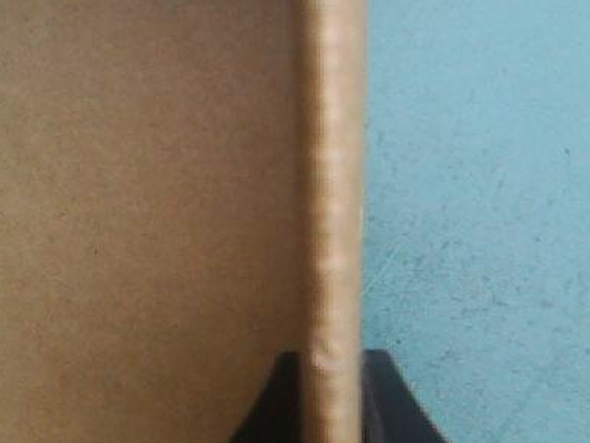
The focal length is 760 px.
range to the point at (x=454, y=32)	0.35 m
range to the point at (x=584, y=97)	0.34 m
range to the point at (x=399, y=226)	0.34 m
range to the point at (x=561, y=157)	0.34 m
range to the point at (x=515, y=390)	0.33 m
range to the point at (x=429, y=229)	0.34 m
